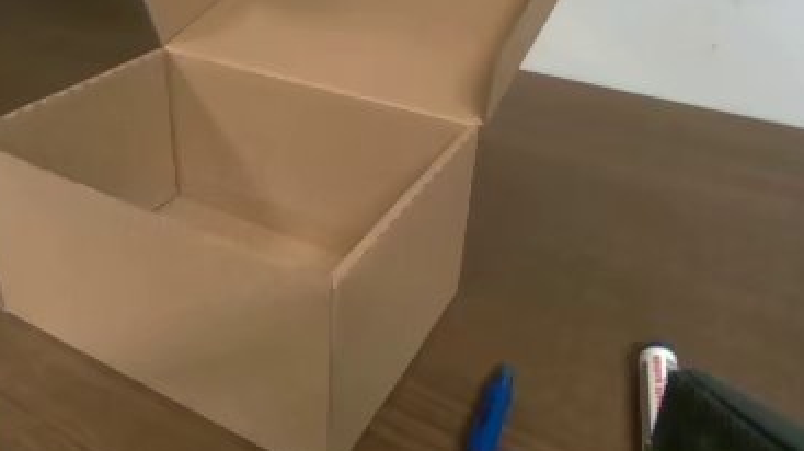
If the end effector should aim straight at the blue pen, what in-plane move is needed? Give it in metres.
0.066 m to the right, 0.159 m down

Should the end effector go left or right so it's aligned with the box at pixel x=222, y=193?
left

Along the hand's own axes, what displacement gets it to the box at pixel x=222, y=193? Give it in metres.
0.062 m to the left, 0.142 m down, 0.311 m forward

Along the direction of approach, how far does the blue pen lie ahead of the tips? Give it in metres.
approx. 0.140 m

